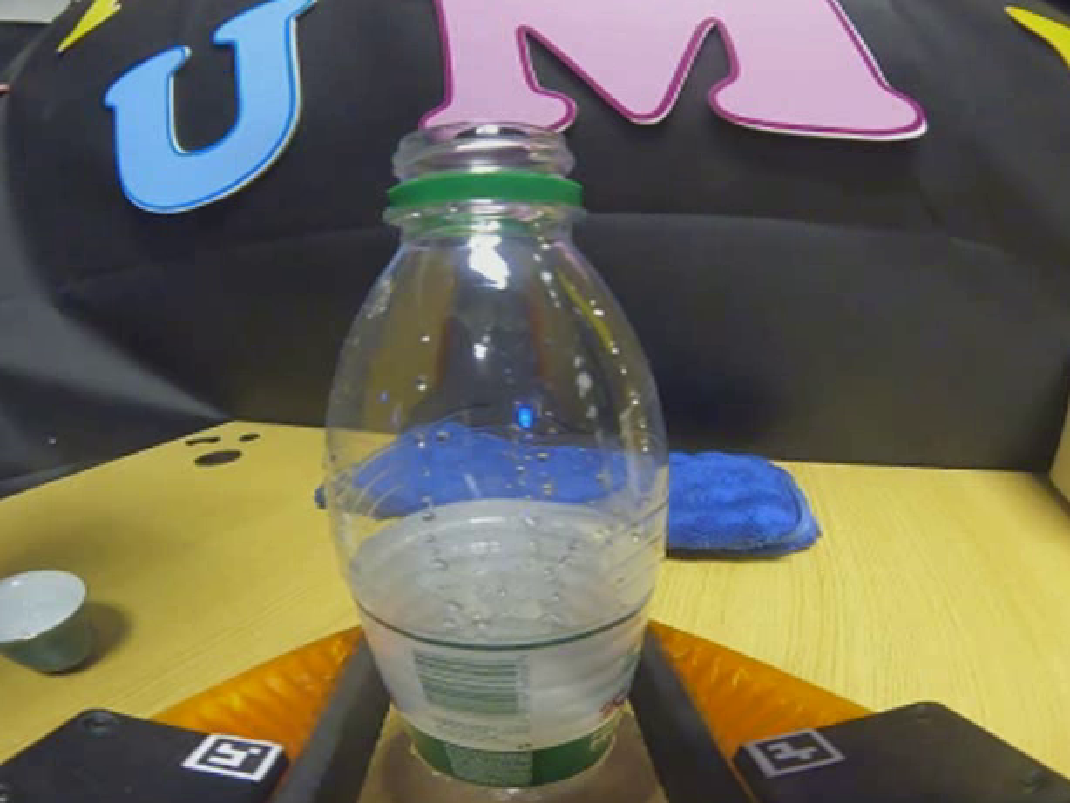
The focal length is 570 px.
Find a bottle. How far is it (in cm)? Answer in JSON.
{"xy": [490, 424], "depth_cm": 9.0}
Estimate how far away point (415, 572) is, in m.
0.098
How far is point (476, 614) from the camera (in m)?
0.098
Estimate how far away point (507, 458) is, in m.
0.091
